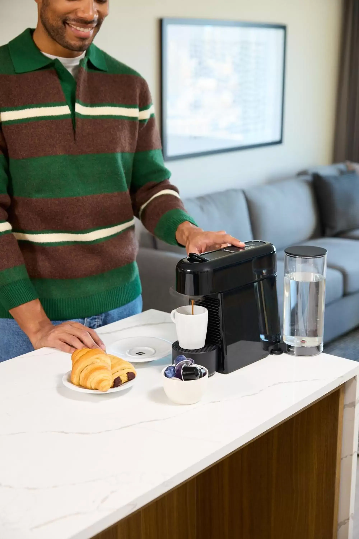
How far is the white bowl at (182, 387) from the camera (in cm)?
118.4
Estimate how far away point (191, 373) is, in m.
1.198
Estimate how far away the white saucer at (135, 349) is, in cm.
146.1
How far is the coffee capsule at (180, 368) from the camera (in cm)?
122.1
